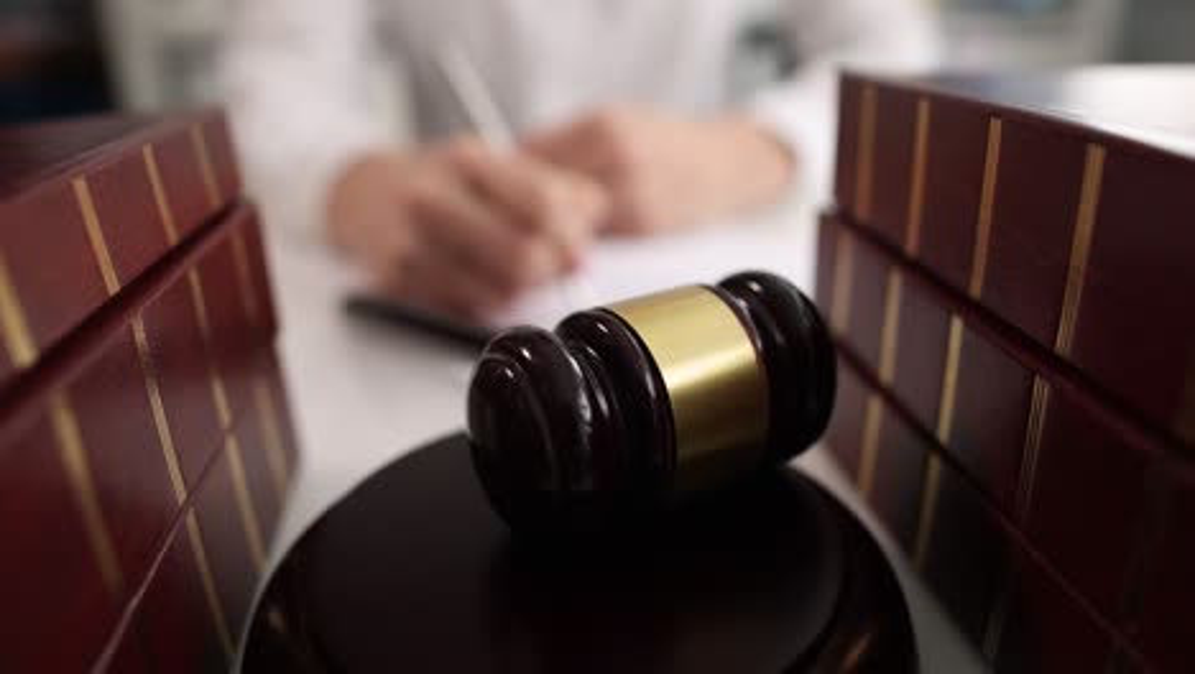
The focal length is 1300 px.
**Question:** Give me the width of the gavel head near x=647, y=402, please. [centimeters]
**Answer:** 4.3 cm

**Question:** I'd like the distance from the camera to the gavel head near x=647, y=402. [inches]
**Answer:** 10.9 in

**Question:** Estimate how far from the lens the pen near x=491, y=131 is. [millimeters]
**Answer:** 594 mm

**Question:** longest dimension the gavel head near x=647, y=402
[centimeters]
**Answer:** 8.1 cm

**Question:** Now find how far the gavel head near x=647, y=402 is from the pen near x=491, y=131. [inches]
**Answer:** 13.4 in

